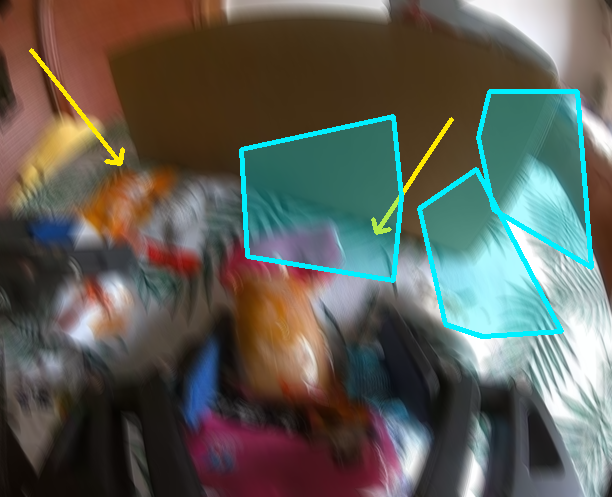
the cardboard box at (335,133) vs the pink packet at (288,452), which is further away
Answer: The cardboard box
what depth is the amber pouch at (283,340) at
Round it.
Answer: 3 inches
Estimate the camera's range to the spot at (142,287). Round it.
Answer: 5 inches
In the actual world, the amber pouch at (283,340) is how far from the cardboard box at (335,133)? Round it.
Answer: 4 inches
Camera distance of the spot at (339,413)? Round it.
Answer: 3 inches
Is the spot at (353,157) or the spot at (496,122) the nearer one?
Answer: The spot at (496,122)
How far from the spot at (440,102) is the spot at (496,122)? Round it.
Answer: 1 inch
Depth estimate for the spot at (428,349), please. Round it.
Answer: 3 inches
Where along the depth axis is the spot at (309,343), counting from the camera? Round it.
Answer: 3 inches
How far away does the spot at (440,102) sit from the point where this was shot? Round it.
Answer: 4 inches
